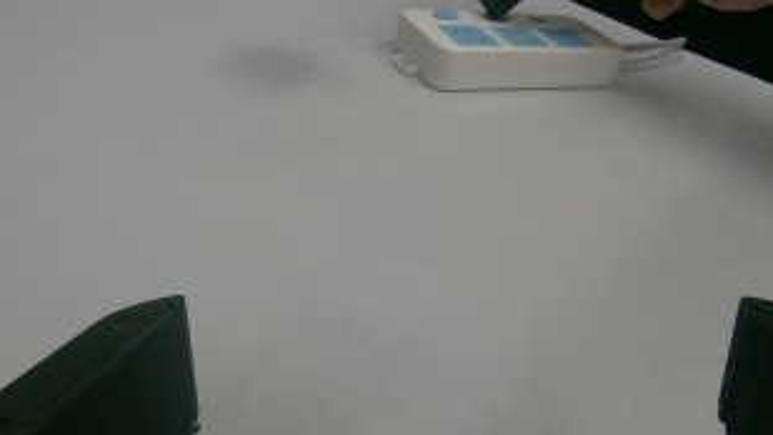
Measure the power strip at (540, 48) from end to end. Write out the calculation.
Actual size ~ 16.7 cm
Edges: (396, 48), (621, 48)
Size in pixels = 621 - 396 = 225 px
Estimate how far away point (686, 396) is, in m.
0.21
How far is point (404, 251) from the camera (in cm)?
23.6
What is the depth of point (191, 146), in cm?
26.1
